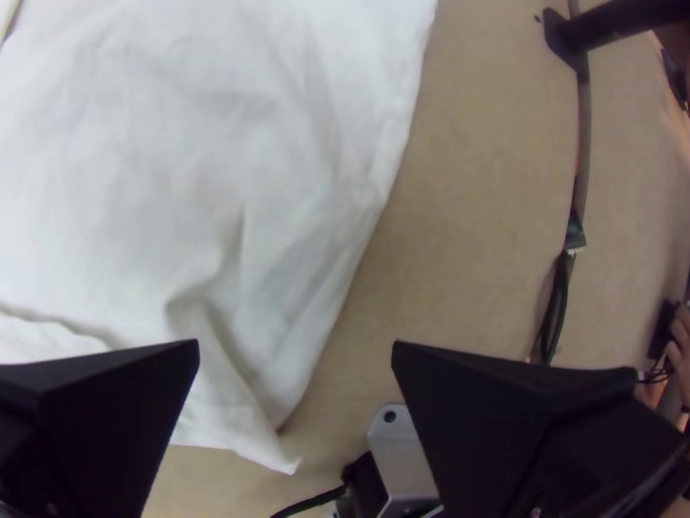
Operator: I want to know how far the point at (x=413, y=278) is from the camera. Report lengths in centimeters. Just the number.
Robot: 17.5
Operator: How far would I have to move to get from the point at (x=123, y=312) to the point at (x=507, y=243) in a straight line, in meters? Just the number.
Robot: 0.223
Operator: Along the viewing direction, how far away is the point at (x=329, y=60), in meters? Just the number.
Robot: 0.148
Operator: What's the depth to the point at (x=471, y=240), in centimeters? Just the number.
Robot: 17.9
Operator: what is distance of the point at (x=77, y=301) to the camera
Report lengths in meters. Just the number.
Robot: 0.137
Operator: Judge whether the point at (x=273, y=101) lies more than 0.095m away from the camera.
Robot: yes
